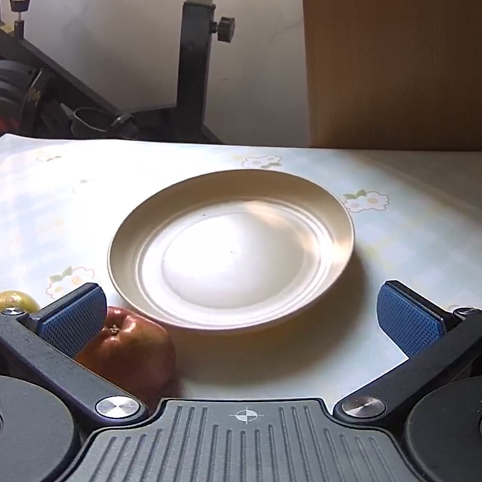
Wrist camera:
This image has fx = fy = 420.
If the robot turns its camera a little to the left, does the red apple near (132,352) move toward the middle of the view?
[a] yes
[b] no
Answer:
[a]
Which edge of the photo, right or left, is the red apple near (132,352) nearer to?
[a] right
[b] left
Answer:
[b]
